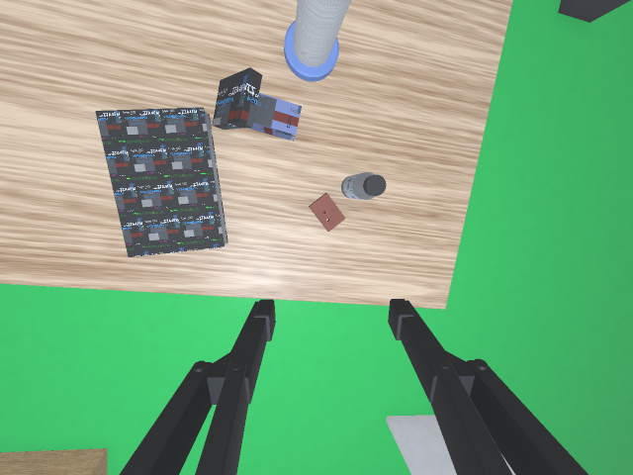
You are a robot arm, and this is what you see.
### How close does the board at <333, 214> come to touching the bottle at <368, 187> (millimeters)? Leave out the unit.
25

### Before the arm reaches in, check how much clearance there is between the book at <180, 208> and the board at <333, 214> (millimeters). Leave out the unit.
152

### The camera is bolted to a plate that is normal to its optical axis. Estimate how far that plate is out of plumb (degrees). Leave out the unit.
77

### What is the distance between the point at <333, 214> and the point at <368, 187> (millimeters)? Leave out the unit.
121

